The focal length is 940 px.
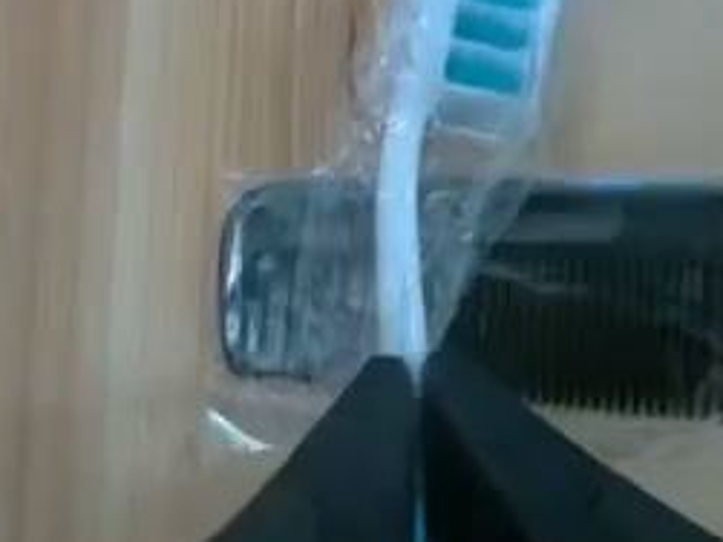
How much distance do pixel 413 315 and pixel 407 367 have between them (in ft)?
0.064

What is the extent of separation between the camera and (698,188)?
124 mm

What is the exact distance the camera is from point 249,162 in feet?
0.434

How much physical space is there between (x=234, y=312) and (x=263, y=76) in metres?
0.034

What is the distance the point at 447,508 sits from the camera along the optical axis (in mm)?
87

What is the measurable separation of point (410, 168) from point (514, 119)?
16 mm

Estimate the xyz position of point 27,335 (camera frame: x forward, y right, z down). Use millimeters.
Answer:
(132, -48, 9)

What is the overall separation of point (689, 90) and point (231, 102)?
0.209 feet

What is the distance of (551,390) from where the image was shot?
0.122 metres

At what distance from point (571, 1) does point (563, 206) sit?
3.0 centimetres

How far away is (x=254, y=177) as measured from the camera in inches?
5.19

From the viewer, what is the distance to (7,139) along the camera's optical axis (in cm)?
13.6

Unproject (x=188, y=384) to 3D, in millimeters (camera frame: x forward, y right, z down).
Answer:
(129, -24, 16)

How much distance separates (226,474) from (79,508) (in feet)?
0.069

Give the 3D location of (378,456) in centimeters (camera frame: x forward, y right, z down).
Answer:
(7.8, 0.1, 1.5)

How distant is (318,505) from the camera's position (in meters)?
0.069

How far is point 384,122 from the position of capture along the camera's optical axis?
0.129 m

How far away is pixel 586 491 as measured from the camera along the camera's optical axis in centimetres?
7.2
